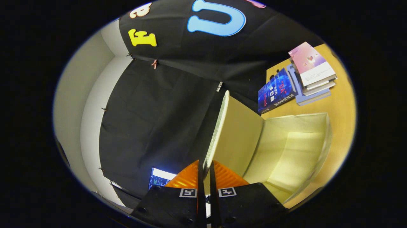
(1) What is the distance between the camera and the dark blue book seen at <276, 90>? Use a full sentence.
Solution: Relative to the camera, the dark blue book seen at <276, 90> sits at a depth of 40.6 cm.
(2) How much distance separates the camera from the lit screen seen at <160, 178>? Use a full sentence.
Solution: Along the camera's viewing axis, the lit screen seen at <160, 178> is 66.1 cm out.
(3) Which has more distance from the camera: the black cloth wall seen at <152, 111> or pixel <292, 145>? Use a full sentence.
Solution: From the camera's viewpoint, the farther of pixel <292, 145> and the black cloth wall seen at <152, 111> is the black cloth wall seen at <152, 111>.
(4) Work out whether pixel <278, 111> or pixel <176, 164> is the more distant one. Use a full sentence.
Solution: Of pixel <278, 111> and pixel <176, 164>, the camera is farther from pixel <176, 164>.
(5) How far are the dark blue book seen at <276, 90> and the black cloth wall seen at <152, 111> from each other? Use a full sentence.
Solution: The distance separating the dark blue book seen at <276, 90> and the black cloth wall seen at <152, 111> is roughly 92.6 cm.
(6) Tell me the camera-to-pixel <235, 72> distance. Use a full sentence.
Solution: Measured from the camera, pixel <235, 72> is 79.0 cm away.
